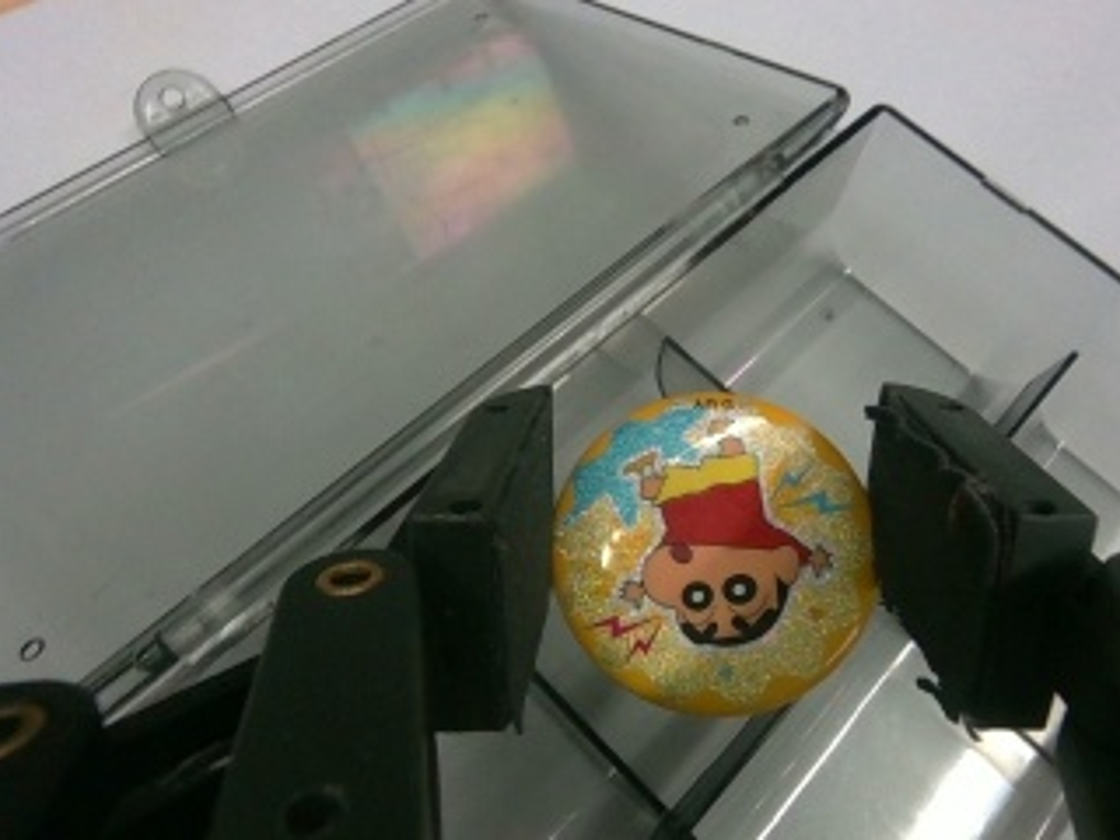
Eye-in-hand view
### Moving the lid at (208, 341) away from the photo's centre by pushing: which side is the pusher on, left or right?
right

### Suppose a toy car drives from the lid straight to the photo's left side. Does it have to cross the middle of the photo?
no

